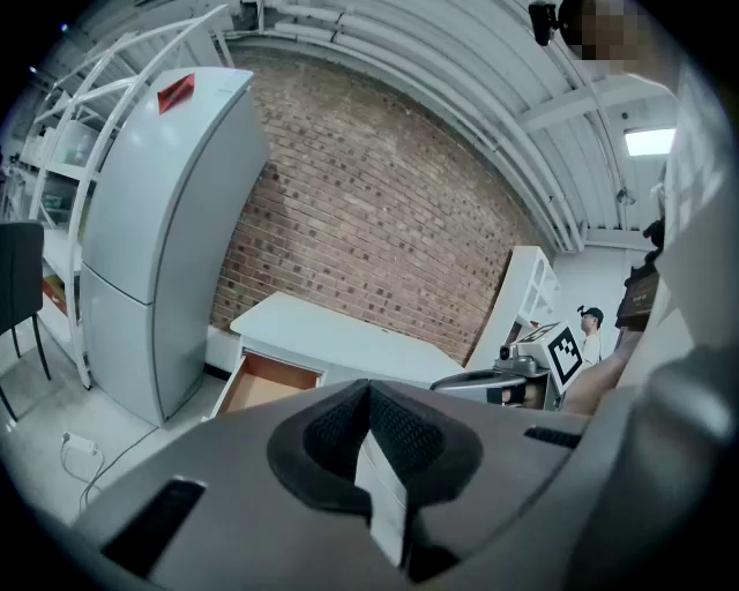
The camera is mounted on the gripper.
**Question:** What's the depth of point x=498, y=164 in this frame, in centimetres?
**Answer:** 127.2 cm

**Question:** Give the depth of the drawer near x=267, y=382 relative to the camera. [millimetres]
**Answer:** 590 mm

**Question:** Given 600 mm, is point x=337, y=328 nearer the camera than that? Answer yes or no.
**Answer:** no

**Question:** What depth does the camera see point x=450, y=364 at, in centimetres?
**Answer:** 105.2 cm

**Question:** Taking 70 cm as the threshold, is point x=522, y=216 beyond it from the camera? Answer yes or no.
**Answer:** yes

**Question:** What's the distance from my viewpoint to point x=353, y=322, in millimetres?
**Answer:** 1097 mm

